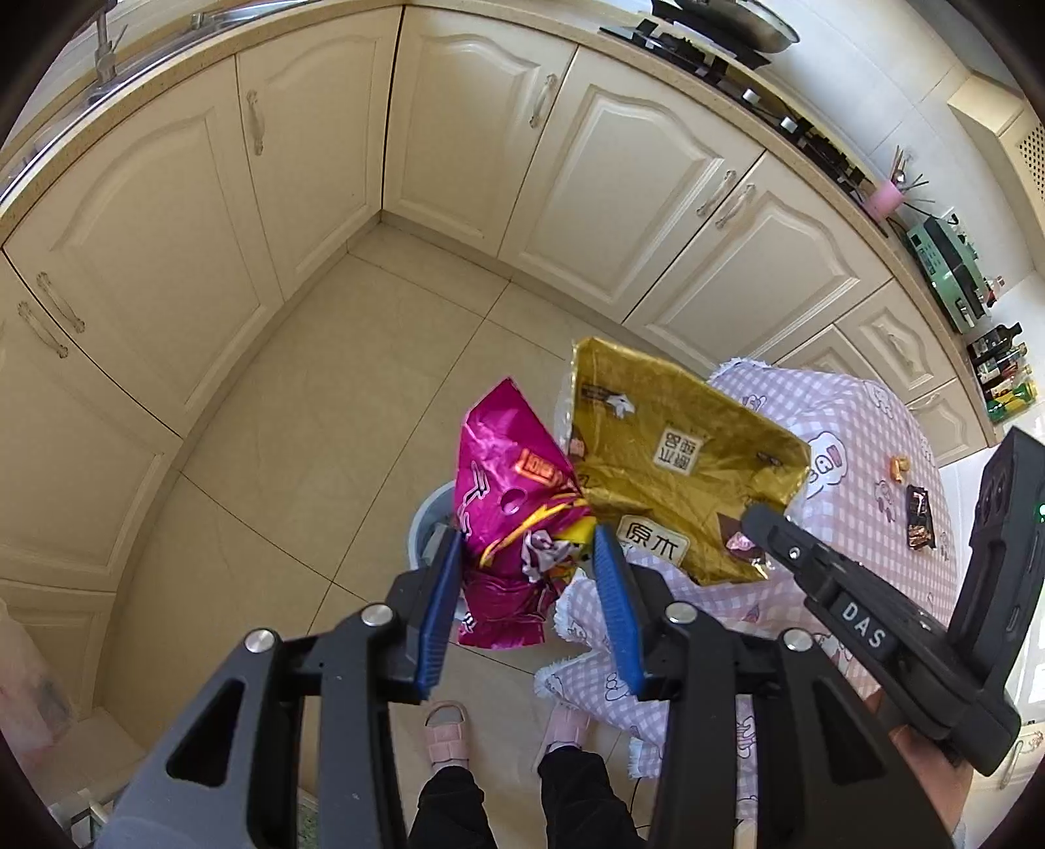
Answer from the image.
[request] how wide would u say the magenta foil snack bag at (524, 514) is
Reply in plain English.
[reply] Somewhere near 0.040 m.
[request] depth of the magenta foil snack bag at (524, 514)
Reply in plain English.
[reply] Roughly 0.112 m from the viewpoint.
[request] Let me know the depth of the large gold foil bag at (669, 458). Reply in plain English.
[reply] Close to 0.186 m.
